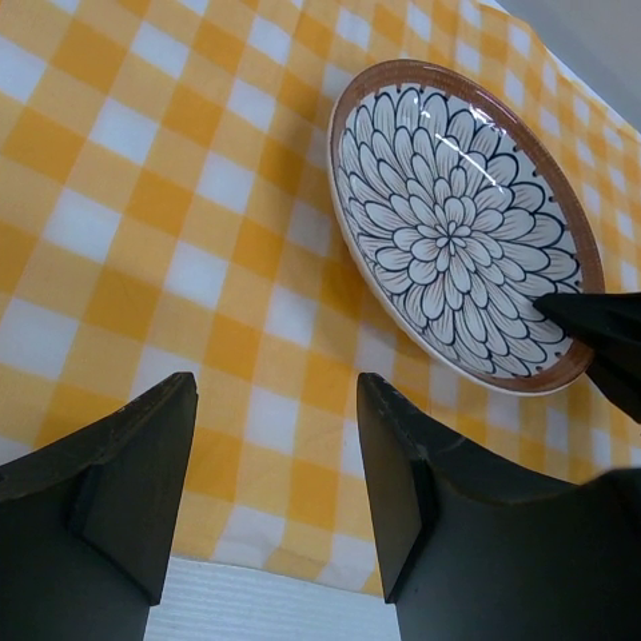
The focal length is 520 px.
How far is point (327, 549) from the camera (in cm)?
21.8
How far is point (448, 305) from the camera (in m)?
0.298
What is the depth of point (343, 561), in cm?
22.2
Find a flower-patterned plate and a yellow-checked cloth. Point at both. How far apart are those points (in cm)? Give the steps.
Flower-patterned plate: at (465, 226), depth: about 32.9 cm
Yellow-checked cloth: at (103, 212), depth: about 21.4 cm
Difference in the image plane: about 18.5 cm
Depth difference = 32.9 - 21.4 = 11.5 cm
Distance = sqrt(difference in the image plane^2 + depth difference^2) = sqrt(18.5^2 + 11.5^2) = 21.8 cm
